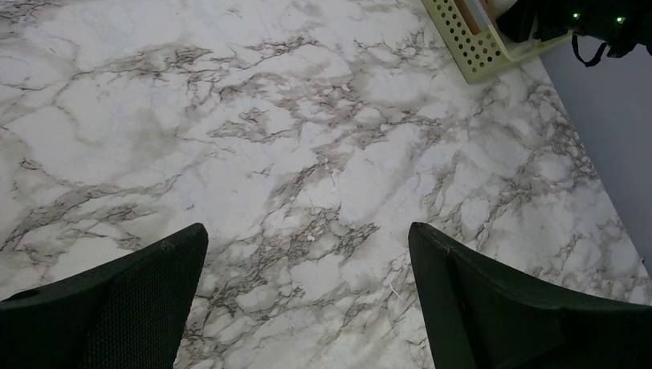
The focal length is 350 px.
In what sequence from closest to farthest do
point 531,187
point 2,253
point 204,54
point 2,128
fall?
1. point 2,253
2. point 2,128
3. point 204,54
4. point 531,187

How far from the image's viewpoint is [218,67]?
382 mm

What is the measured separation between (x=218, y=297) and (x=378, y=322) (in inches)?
7.01

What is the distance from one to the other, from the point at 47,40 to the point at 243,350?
1.096ft

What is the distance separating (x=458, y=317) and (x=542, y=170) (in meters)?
0.622

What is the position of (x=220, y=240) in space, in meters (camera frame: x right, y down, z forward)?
(-0.101, 0.054, 0.333)

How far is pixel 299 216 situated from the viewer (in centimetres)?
37.7

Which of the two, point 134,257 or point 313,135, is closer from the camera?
point 134,257

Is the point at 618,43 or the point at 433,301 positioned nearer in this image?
the point at 433,301

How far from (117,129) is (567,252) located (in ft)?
2.205

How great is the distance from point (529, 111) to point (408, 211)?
377 mm

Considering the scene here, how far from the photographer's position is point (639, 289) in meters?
0.649

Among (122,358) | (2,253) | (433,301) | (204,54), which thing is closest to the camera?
(122,358)

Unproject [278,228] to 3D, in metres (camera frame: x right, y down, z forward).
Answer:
(-0.050, 0.046, 0.362)

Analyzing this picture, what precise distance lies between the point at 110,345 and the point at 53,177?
0.274 m

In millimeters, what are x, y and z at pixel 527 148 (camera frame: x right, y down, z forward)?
(353, -64, 608)

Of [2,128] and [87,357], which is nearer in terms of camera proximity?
[87,357]

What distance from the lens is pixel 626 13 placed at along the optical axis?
1.396 feet

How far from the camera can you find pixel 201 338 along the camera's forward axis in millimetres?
302

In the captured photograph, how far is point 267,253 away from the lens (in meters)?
0.350

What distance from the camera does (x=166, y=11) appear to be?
373 millimetres

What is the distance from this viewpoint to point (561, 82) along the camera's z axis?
2.376 ft

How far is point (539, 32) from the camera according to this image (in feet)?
1.734
